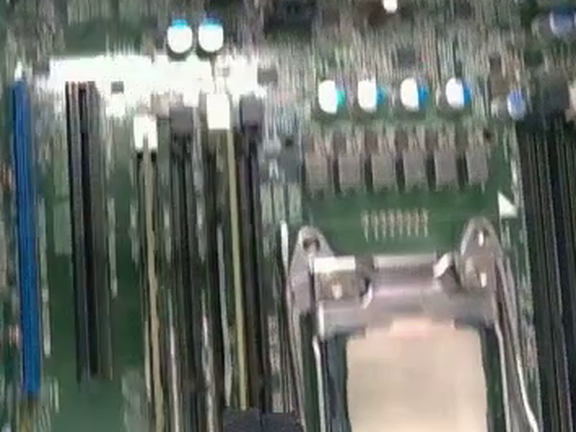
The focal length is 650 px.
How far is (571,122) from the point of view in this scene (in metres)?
0.212

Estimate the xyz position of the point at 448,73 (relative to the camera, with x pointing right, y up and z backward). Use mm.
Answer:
(52, 47, -215)

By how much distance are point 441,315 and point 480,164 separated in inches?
1.92

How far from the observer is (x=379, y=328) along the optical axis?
201 millimetres

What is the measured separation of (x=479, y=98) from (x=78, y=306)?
0.471 feet

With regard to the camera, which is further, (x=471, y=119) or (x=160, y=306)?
(x=471, y=119)

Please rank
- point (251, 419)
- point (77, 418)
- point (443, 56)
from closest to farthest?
point (251, 419) → point (77, 418) → point (443, 56)

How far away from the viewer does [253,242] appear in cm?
19.9

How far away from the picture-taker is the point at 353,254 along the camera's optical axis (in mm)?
205

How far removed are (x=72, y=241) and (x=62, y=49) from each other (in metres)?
0.059

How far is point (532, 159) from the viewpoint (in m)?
0.215

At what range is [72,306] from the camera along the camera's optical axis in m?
0.188

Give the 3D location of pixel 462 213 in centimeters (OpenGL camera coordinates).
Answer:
(5.6, 0.1, -21.4)

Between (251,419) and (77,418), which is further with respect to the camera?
(77,418)

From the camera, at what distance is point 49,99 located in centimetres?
18.9

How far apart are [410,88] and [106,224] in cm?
10.3

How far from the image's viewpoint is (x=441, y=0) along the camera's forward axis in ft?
0.710

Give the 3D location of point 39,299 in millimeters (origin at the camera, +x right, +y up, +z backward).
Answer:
(-74, -25, -186)

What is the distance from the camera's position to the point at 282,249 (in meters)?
0.201

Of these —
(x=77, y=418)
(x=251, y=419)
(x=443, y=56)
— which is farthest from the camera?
(x=443, y=56)

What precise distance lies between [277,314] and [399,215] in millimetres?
50

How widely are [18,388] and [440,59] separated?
0.163m

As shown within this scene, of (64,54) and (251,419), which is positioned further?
(64,54)
